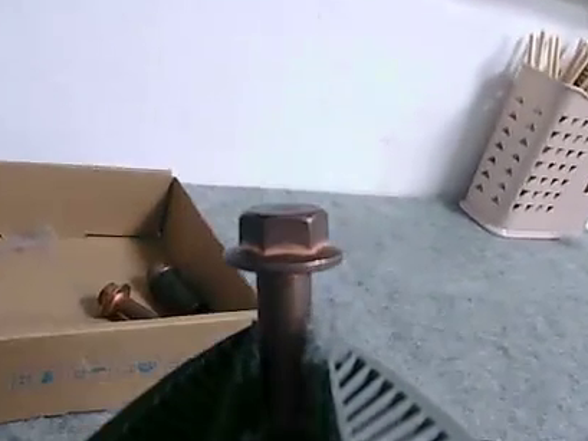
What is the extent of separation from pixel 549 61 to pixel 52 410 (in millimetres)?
602

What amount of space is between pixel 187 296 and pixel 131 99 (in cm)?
19.3

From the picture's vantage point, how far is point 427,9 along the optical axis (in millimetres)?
593

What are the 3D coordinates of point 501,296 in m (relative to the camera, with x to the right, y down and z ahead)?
(0.170, 0.063, 0.528)

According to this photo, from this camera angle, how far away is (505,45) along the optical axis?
65.4cm

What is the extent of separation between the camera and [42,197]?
1.311 feet

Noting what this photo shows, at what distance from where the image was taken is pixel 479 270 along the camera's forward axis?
562mm

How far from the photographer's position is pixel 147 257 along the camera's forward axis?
1.403 ft

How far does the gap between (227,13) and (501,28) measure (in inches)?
11.29

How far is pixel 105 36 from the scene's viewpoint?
471mm

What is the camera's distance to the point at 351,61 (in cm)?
58.0

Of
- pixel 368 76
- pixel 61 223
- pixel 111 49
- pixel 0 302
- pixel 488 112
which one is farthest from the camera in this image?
pixel 488 112

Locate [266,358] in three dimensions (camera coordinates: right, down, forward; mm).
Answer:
(-5, 25, 117)

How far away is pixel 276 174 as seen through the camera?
0.595m

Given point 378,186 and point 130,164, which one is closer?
point 130,164

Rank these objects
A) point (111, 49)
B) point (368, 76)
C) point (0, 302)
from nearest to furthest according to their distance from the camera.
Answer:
point (0, 302) < point (111, 49) < point (368, 76)

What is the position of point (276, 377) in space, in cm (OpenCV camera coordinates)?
(-0.3, 2.8, 11.4)

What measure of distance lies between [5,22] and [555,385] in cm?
43.7

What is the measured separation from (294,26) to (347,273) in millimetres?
210

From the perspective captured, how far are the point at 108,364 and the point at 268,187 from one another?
330 millimetres

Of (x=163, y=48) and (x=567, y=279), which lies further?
(x=567, y=279)

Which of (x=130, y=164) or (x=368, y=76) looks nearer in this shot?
(x=130, y=164)

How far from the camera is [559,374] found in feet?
1.471
